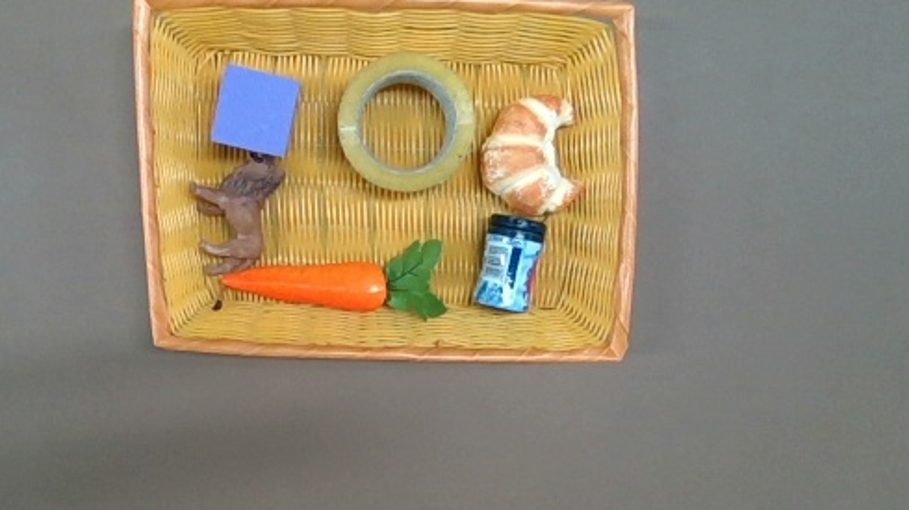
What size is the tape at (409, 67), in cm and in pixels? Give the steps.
Physical span ≈ 11.0 cm
Opposite edges: (358, 171), (454, 75)
Span in the image = √((454 - 358)² + (171 - 75)²) = 136 px
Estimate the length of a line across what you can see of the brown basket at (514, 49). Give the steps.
Physical span ≈ 39.4 cm
Opposite edges: (142, 172), (635, 181)
Span in the image = √((635 - 142)² + (181 - 172)²) = 493 px
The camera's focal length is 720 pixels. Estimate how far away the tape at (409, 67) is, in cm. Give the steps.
Distance from the camera = focal length · physical span / span in the image = 720 · 11.0 / 136 = 58.2 cm
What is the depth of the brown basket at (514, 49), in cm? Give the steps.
Distance from the camera = focal length · physical span / span in the image = 720 · 39.4 / 493 = 57.5 cm
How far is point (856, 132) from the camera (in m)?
0.63
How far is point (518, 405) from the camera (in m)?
0.65
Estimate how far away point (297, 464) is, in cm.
65.3
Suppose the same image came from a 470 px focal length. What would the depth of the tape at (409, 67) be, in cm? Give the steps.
Distance from the camera = focal length · physical span / span in the image = 470 · 11.0 / 136 = 38.0 cm
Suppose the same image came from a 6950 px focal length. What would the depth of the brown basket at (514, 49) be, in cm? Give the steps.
Distance from the camera = focal length · physical span / span in the image = 6950 · 39.4 / 493 = 555.4 cm
